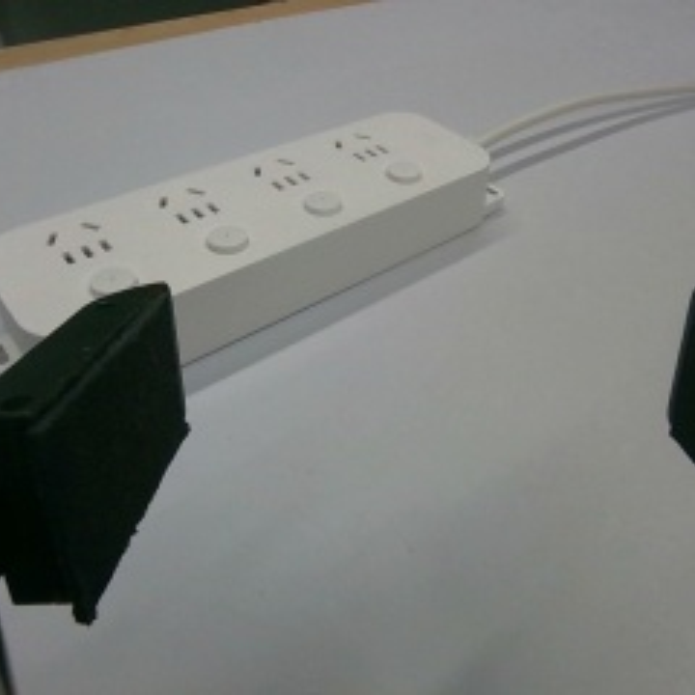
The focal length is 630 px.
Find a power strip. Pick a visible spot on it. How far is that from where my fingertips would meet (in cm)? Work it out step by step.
Where the fingertips would meet: pixel (438, 359), depth ≈ 11.2 cm
Power strip: pixel (262, 233), depth ≈ 23.0 cm
Ahead = object depth - fingertip depth = 23.0 - 11.2 = 11.8 cm
Right of the fingertips ≈ -5.4 cm
Down from the fingertips ≈ -4.4 cm
Total distance = sqrt(ahead^2 + right^2 + down^2) = sqrt(11.8^2 + (-5.4)^2 + (-4.4)^2) = 13.7 cm
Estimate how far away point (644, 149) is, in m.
0.367
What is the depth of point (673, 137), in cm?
38.1
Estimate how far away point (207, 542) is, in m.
0.175
